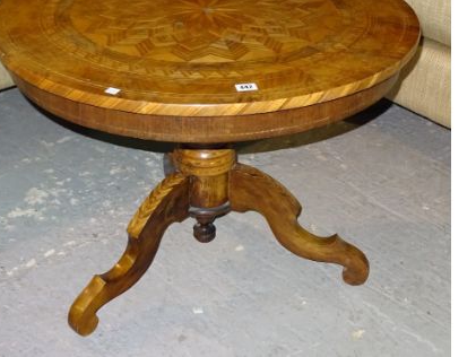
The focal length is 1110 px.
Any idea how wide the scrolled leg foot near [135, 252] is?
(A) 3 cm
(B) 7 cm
B
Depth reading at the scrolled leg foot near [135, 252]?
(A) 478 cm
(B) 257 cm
B
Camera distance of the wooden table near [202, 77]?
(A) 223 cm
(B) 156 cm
A
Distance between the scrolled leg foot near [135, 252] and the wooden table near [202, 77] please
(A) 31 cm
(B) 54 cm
B
